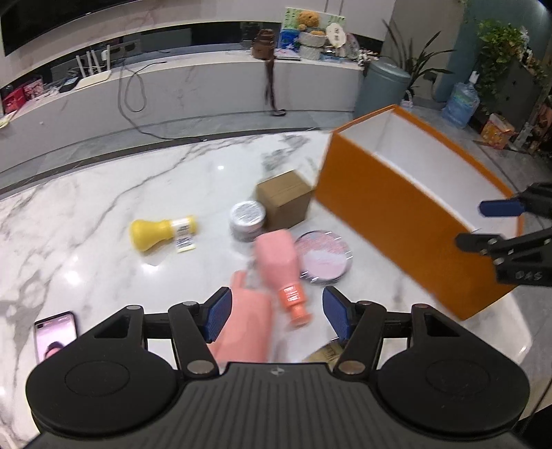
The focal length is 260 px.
**Which lies at the greater depth: the spot at pixel 67,129 or the spot at pixel 356,159?**
spot at pixel 67,129

**How far are the spot at pixel 67,129 and the spot at pixel 333,126 from each other? Answer in centimeters. Just the number.**
147.9

**Give me the range from the camera to the spot at pixel 434,51. Answer in centimeters. Just the number.**
134.5

**how far away is the spot at pixel 111,141 from the camera in this shot
Answer in centimeters. Just the number.**
106.1

**Compute the depth of the spot at pixel 309,313 in camera coordinates. Answer in centimeters. Just the number.**
24.8

**From the camera's viewpoint, is the spot at pixel 333,126 closer in than the spot at pixel 432,109? (yes/no)**
Yes.

